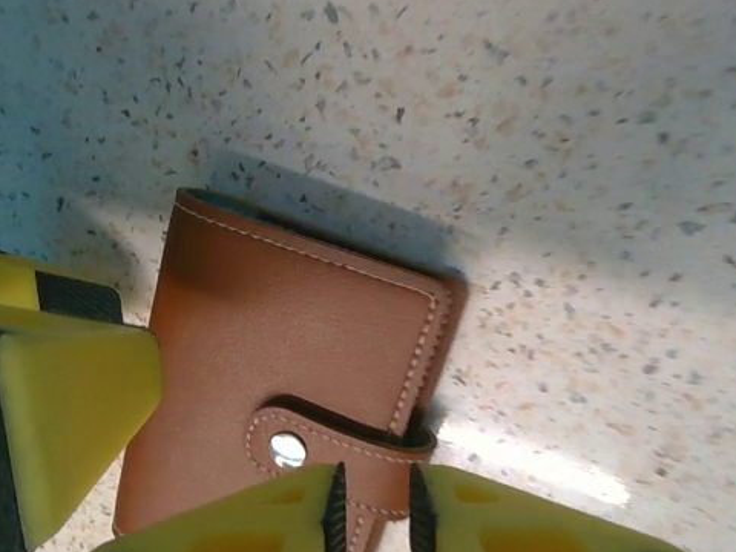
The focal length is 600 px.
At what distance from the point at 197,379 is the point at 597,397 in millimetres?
102

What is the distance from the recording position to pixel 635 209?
0.449ft

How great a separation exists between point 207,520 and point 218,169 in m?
0.108

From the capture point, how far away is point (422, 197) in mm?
148

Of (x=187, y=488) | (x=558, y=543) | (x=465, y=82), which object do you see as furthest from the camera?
(x=187, y=488)

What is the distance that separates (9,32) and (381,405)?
146 mm

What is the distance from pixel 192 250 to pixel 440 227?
0.062 metres

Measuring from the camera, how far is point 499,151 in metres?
0.142

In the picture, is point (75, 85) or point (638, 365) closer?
point (638, 365)

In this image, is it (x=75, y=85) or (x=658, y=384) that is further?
(x=75, y=85)

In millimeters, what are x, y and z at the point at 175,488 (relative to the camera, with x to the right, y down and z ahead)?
(-53, 59, 166)

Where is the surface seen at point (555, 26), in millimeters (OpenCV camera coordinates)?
(42, -56, 133)

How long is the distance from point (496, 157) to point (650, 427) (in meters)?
0.076

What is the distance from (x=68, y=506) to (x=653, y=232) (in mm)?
130

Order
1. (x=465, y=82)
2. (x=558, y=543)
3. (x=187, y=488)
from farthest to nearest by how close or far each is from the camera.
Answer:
(x=187, y=488)
(x=465, y=82)
(x=558, y=543)

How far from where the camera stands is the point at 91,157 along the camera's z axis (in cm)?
16.9

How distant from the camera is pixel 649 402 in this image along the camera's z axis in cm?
14.6

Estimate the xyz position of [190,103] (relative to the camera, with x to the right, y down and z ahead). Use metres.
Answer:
(-0.047, -0.046, 0.158)

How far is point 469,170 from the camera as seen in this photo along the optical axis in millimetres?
144

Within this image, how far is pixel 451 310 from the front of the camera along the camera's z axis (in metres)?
0.138

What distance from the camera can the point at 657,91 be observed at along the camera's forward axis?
130 millimetres

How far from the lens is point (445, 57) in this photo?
14.0cm
